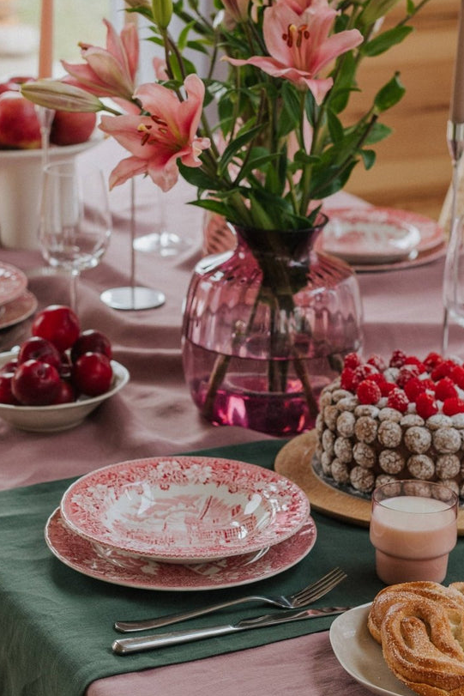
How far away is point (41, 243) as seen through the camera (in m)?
1.51

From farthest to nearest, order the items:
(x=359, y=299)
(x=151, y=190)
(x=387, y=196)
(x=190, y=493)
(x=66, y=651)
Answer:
(x=387, y=196) → (x=151, y=190) → (x=359, y=299) → (x=190, y=493) → (x=66, y=651)

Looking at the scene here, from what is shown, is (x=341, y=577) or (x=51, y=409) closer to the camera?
(x=341, y=577)

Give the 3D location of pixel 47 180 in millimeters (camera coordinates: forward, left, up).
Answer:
(1457, 196, 177)

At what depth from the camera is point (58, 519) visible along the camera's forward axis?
112 centimetres

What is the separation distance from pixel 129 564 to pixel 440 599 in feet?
0.83

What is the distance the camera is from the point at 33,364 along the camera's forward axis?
1.30 metres

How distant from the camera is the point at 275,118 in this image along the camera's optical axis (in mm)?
1232

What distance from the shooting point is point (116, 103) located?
45.7 inches

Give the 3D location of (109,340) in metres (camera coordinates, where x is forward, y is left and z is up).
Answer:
(1.55, 0.14, 0.01)

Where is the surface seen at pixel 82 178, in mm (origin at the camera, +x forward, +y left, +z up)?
(1567, 170, 193)

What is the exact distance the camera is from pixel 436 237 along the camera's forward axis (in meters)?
1.88

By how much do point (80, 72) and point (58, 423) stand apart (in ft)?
1.12

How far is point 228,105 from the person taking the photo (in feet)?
4.11

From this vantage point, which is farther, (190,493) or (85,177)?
(85,177)

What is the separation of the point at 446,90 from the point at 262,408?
224cm

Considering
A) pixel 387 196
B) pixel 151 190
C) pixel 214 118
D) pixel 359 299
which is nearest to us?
pixel 359 299

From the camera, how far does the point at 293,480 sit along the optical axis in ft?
3.92

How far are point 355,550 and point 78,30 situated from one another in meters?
3.40

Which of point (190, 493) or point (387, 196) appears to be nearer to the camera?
point (190, 493)

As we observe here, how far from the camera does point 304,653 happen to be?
37.5 inches

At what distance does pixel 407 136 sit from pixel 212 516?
2395 millimetres

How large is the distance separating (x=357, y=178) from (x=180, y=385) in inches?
79.9
